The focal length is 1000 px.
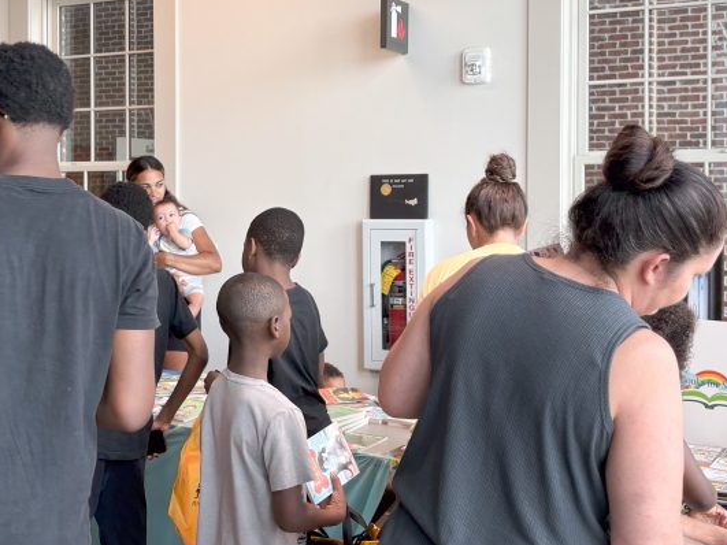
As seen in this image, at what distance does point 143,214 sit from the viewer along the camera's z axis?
318 centimetres

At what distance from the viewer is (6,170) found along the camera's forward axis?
1675 millimetres

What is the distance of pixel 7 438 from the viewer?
5.27ft

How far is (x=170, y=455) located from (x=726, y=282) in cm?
242

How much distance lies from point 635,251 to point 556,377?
21cm

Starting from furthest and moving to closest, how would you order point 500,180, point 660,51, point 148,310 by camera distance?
point 660,51
point 500,180
point 148,310

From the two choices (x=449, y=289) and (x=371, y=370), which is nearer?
(x=449, y=289)

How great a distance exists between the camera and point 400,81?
4.76m

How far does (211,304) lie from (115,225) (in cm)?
366

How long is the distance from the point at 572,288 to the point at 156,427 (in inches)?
84.7

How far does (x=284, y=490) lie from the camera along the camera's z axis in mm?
2426

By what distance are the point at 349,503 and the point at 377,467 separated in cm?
17

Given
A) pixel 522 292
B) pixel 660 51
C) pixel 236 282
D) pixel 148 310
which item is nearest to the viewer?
pixel 522 292

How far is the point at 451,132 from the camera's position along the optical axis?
4675 millimetres

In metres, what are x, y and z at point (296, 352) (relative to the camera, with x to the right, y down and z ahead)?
(-0.21, 0.24, 3.06)

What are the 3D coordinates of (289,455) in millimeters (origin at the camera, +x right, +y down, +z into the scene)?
(-178, 431, 2414)

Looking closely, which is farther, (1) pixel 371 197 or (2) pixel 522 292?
(1) pixel 371 197

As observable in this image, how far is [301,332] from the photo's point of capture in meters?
3.08

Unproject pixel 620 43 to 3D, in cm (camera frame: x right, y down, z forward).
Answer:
(114, -102, 446)

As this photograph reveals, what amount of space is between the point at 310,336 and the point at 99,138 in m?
3.24

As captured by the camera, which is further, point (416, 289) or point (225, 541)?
point (416, 289)

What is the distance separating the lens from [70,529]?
5.53 feet

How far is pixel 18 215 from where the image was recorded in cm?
159
